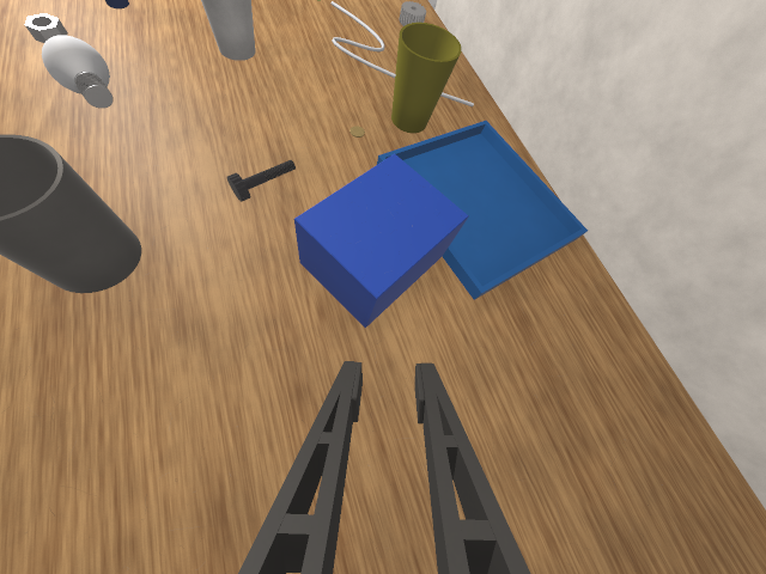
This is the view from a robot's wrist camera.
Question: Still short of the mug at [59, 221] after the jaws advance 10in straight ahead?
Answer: nope

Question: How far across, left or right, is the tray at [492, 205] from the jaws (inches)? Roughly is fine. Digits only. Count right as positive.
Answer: 5

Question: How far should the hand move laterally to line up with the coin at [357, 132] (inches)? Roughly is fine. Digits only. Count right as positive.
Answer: -2

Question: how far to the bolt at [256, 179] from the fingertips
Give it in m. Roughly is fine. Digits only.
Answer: 0.32

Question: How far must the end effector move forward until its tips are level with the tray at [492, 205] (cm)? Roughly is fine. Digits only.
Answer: 35

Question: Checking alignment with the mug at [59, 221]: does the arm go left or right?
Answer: left

